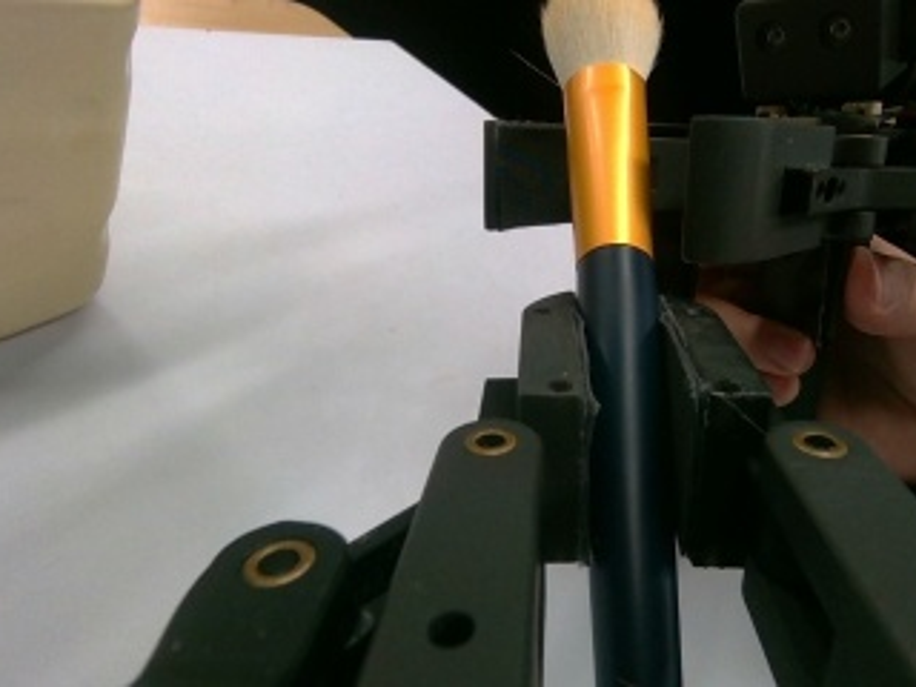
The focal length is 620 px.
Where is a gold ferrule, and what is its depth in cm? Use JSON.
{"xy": [605, 90], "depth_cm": 10.9}
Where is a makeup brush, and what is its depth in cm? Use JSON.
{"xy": [599, 32], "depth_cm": 11.1}
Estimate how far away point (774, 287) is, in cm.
19.2
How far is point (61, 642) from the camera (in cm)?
14.8
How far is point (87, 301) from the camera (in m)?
0.208
